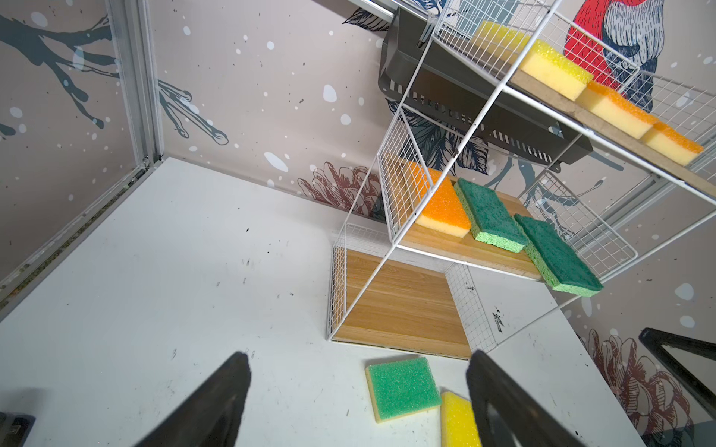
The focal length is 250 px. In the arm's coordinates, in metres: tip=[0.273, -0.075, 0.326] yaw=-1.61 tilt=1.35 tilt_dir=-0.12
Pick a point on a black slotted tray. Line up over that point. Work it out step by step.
Black slotted tray: at (464, 88)
Where the gripper would land: below the picture
Error right in the picture ≈ 0.157 m
Error up in the picture ≈ 0.368 m
Picture right, in the arm's axes = (cos(yaw), sin(yaw)) = (cos(-1.61), sin(-1.61)) = (-0.039, -0.999)
Picture up, in the arm's axes = (-sin(yaw), cos(yaw)) = (0.999, -0.039)
Move = error right × picture right + error up × picture up = 0.157 × (-0.039, -0.999) + 0.368 × (0.999, -0.039) = (0.362, -0.171) m
Goal = tip + move = (0.273, -0.075) + (0.362, -0.171) = (0.635, -0.246) m
Length of the move = √(0.362² + (-0.171)²) = 0.400 m
Lined up to begin with (within 0.02 m)? 0.400 ≥ 0.02, so no
